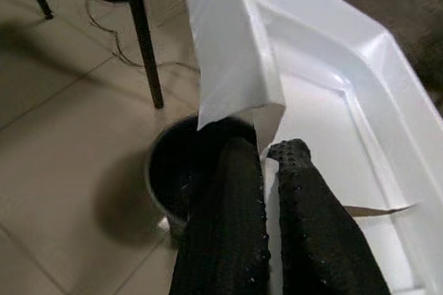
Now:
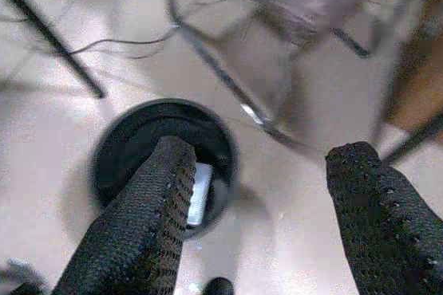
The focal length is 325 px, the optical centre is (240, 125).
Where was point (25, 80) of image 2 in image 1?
[103, 78]
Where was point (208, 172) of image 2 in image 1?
hidden
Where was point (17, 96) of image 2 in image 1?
[92, 88]
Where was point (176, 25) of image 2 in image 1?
hidden
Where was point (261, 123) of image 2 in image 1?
hidden
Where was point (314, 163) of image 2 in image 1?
hidden
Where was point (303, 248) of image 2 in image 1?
hidden
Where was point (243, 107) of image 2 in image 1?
hidden
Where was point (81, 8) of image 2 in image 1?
[164, 36]
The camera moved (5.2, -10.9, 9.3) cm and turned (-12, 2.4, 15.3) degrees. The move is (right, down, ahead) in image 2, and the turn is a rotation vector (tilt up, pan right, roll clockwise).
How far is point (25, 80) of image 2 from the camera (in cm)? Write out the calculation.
In image 1: (103, 78)
Lens distortion: small
With the camera's turn undone = (103, 78) rotated by (12, -2.4, -15.3) degrees = (63, 48)
Parallax in x = 63 - 25 = 38 px
Pixels from centre = 63 - 240 = -177 px
Depth = (focal length × move right - pixels from centre × move ahead) / parallax = (325 × 5.2 - (-177) × 9.3) / 38 = (1690 - (-1646.1)) / 38 = 3336.1 / 38 = 87.8 cm
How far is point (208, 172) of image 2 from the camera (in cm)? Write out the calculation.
In image 1: hidden, so can't triangulate
Estimated depth ≈ 72.0 cm
